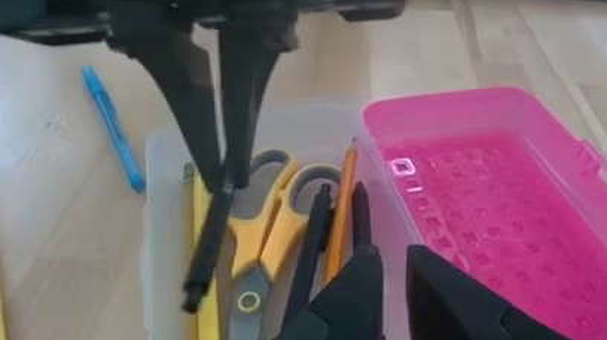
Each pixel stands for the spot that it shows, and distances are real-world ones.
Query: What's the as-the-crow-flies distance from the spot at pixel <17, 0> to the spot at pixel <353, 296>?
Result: 20.4 cm
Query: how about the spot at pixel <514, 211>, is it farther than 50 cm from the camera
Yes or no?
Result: No
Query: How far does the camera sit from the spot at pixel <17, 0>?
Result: 21.2 cm
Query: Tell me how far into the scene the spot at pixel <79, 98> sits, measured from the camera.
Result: 39.3 cm
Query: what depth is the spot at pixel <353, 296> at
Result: 7.7 cm
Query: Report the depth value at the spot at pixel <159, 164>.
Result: 30.7 cm
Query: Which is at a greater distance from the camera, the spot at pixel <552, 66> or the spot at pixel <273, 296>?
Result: The spot at pixel <552, 66>
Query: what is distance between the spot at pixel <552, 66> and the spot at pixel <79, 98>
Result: 41.1 cm
